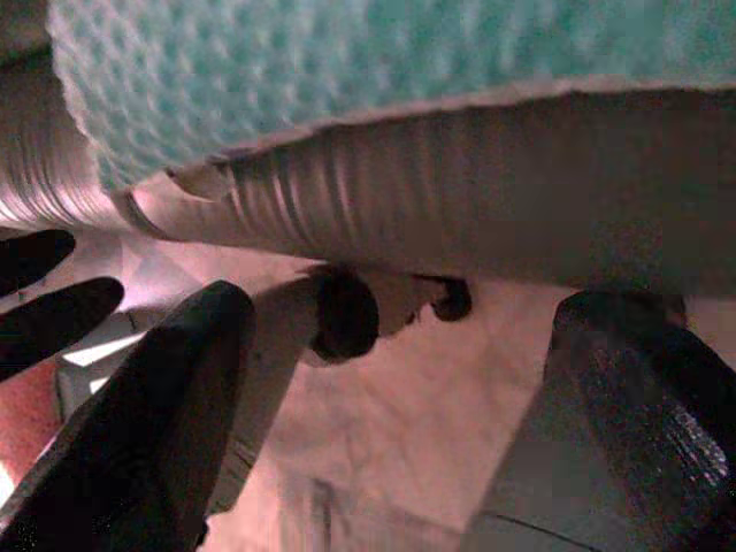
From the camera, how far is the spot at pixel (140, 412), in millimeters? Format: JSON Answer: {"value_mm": 61}
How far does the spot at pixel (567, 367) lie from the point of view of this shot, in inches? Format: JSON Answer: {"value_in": 3.8}
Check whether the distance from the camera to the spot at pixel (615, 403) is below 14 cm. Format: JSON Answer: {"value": true}
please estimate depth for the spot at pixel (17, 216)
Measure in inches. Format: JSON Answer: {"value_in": 20.6}
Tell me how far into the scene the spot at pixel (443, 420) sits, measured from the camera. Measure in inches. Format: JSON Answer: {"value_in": 34.0}
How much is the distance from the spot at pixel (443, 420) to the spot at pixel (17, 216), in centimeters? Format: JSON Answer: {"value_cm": 72.5}
